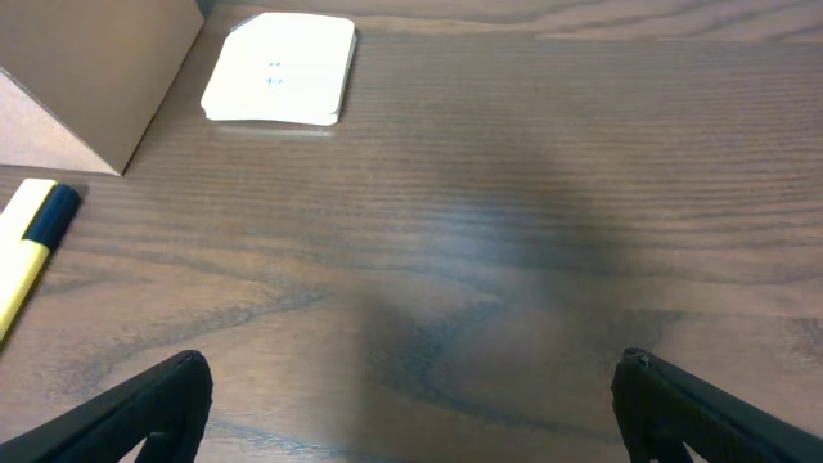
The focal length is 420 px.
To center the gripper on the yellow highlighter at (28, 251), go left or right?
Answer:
Left
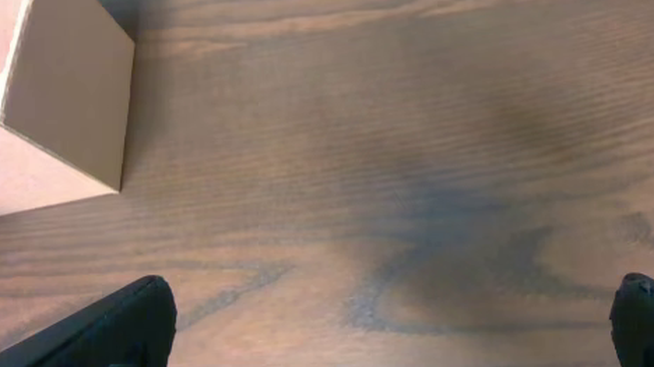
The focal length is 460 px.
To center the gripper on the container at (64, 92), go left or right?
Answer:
Left
